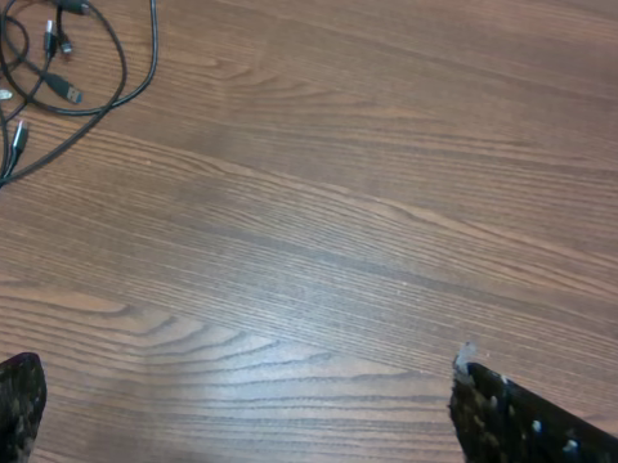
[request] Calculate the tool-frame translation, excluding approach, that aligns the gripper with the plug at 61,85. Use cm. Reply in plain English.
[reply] Needs 19.6 cm left and 2.1 cm up to point at the plug at 61,85.
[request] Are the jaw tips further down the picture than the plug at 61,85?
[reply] Yes.
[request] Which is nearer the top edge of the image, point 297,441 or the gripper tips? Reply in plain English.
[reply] The gripper tips are nearer the top of the image than point 297,441.
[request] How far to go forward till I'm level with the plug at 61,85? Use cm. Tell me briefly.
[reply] That'd be 37.2 cm.
